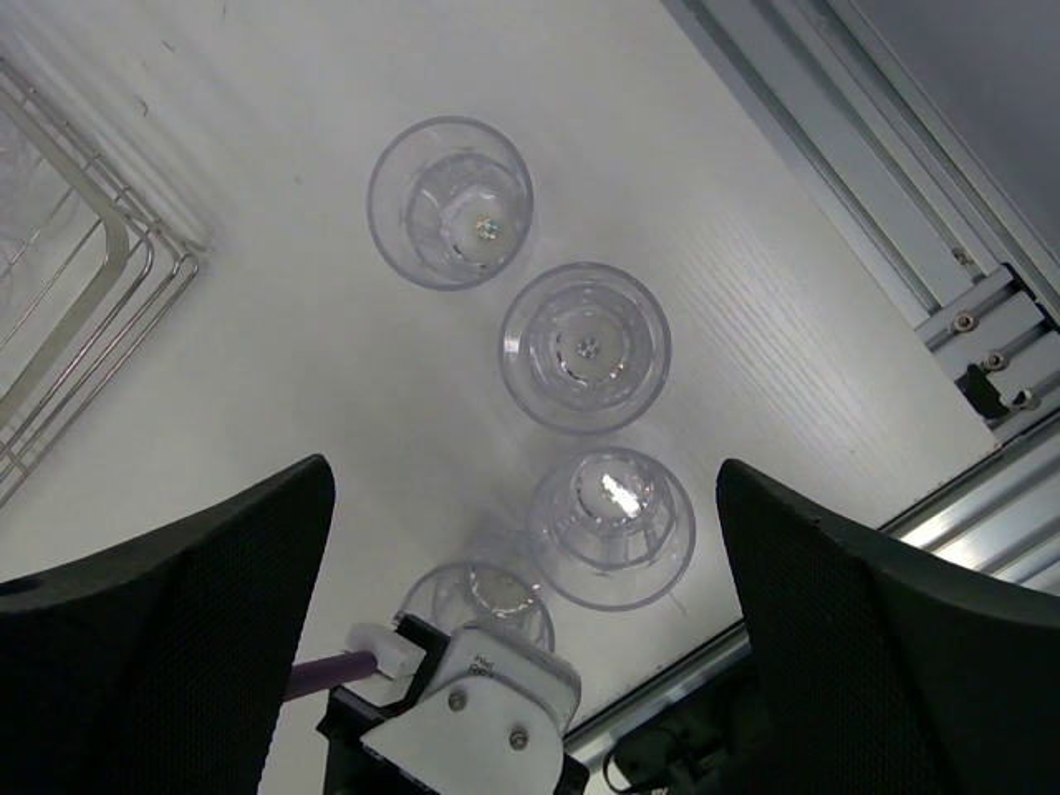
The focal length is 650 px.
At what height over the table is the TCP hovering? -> roughly 25.4 centimetres
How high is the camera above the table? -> roughly 40.0 centimetres
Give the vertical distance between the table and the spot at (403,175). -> roughly 6.3 centimetres
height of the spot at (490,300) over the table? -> roughly 0.0 centimetres
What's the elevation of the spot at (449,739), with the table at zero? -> roughly 23.6 centimetres
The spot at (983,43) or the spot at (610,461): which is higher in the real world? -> the spot at (983,43)
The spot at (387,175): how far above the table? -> roughly 7.4 centimetres
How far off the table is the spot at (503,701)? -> roughly 23.4 centimetres
